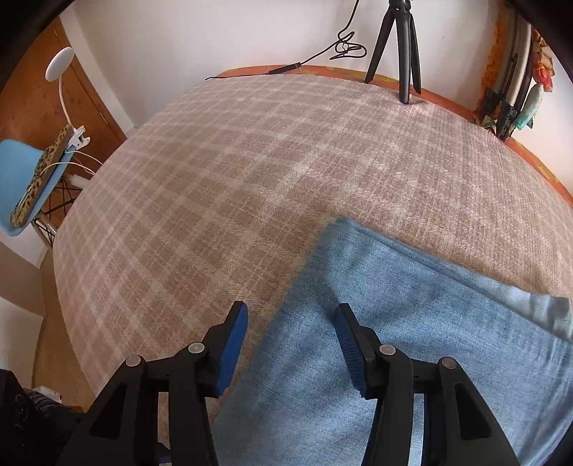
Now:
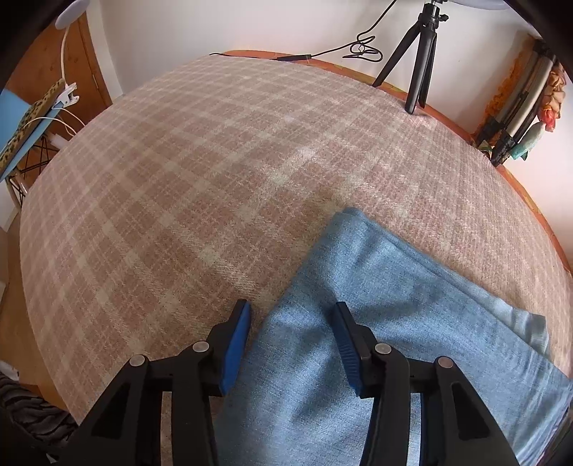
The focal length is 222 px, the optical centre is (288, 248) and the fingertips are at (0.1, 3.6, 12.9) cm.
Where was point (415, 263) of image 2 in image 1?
[412, 262]
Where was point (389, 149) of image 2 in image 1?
[383, 147]
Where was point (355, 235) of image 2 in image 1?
[346, 241]
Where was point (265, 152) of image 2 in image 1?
[262, 175]
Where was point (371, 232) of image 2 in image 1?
[362, 236]
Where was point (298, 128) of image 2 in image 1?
[292, 144]
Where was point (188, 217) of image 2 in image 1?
[200, 246]
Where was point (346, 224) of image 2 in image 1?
[336, 233]
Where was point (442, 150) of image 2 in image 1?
[442, 136]
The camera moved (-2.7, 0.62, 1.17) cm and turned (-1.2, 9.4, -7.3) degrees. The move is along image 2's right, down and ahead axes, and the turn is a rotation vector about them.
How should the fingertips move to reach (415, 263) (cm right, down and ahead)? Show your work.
Match in image 1: (412, 262)
Lens distortion: large, but it has little effect on this depth
Without the rotation = (412, 262) rotated by (1.2, -9.4, 7.3) degrees = (366, 269)
Disparity in x = 366 - 415 = -49 px
Pixels from centre = 366 - 288 = 78 px
Depth = (focal length * move right - pixels from centre * move ahead) / disparity = (222 * (-2.7) - 78 * 1.17) / (-49) = (-599.4 - 91.26) / (-49) = -690.66 / (-49) = 14.1 cm
Right of the camera ≈ 9.2 cm
Down from the camera ≈ 1.1 cm
From the fingertips = (right, down, depth) - fingertips = (9.2, 1.1, 14.1) - (0.1, 3.6, 12.9) = (9.1, -2.5, 1.2) cm
Would the fingertips close on that exact spot? no
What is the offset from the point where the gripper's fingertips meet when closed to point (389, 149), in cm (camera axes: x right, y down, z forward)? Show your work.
Match in image 1: (383, 147)
Lens distortion: large, but it has little effect on this depth
Without the rotation = (383, 147) rotated by (1.2, -9.4, 7.3) degrees = (355, 157)
Disparity in x = 355 - 389 = -34 px
Pixels from centre = 355 - 288 = 67 px
Depth = (focal length * move right - pixels from centre * move ahead) / disparity = (222 * (-2.7) - 67 * 1.17) / (-34) = (-599.4 - 78.39) / (-34) = -677.79 / (-34) = 19.9 cm
Right of the camera ≈ 10.6 cm
Down from the camera ≈ -10.4 cm
From the fingertips = (right, down, depth) - fingertips = (10.6, -10.4, 19.9) - (0.1, 3.6, 12.9) = (10.5, -14.0, 7.0) cm
Would the fingertips close on that exact spot? no
